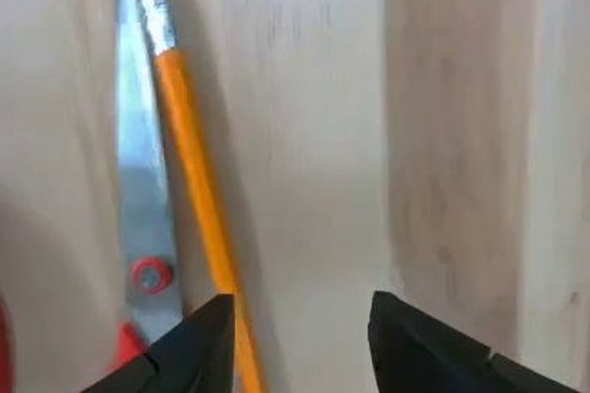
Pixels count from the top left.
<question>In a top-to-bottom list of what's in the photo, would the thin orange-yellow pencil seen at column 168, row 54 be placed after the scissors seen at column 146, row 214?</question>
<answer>no</answer>
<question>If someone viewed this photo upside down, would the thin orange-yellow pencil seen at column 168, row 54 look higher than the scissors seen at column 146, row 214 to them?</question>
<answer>no</answer>
